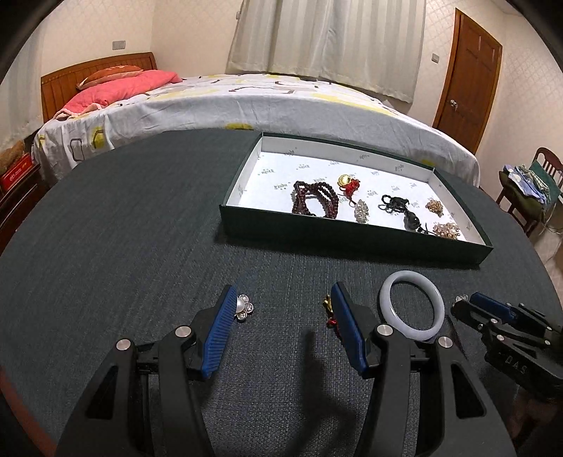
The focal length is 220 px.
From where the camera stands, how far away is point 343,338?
90mm

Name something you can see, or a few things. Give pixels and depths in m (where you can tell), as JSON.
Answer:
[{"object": "dark green tray", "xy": [351, 232], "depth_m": 0.181}, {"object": "dark red bead bracelet", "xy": [315, 202]}, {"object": "pale jade bangle", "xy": [411, 309]}, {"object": "red-and-gold charm", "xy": [348, 185], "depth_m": 0.272}, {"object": "round table", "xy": [123, 228], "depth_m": 0.192}, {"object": "pearl brooch", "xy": [243, 308], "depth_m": 0.144}]

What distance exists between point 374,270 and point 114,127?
2.727ft

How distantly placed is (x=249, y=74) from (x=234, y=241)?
6.146 ft

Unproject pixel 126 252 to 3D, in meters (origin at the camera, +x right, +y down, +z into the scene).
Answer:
(-0.155, 0.017, 0.170)

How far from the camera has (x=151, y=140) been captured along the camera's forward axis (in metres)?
0.420

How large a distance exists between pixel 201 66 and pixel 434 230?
2174mm

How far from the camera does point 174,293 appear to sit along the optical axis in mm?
150

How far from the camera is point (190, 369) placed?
0.060 metres

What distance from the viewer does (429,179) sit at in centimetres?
33.9

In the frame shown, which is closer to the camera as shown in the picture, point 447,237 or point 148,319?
point 148,319

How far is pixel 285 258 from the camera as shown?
0.188 m

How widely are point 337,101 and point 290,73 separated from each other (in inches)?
52.10

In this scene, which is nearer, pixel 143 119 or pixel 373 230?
pixel 373 230

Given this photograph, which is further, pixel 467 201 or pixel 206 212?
pixel 467 201

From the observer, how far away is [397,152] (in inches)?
20.73

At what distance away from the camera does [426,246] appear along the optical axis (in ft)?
0.605

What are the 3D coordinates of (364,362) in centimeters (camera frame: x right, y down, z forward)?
(2.9, 4.6, 6.4)
